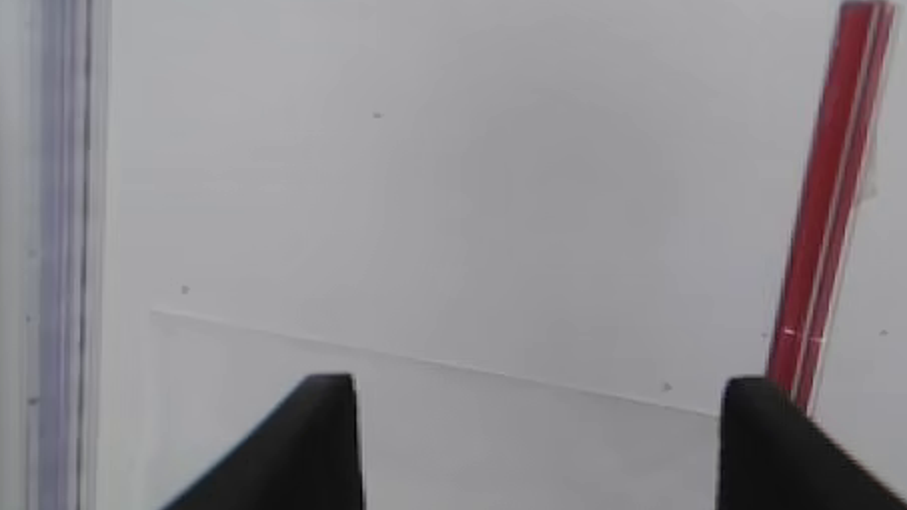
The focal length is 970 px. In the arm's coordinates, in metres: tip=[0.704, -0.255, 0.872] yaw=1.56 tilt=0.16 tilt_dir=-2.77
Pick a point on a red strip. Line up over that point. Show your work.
Red strip: at (859, 53)
Going straight down, the gripper lands at: (564, 232)
Error right in the image ~ 0.062 m
Error up in the image ~ 0.041 m
Image right, in the arm's axes = (cos(yaw), sin(yaw)) = (cos(1.56), sin(1.56)) = (0.011, 1.000)
Image up, in the arm's axes = (-sin(yaw), cos(yaw)) = (-1.000, 0.011)
Move = error right * image right + error up * image up = 0.062 * (0.011, 1.000) + 0.041 * (-1.000, 0.011) = (-0.040, 0.062) m
Target = tip + move = (0.704, -0.255) + (-0.040, 0.062) = (0.664, -0.193) m
Length of the move = sqrt((-0.040)**2 + 0.062**2) = 0.074 m
Lined up before the move (within 0.02 m)? 0.074 >= 0.02, so no
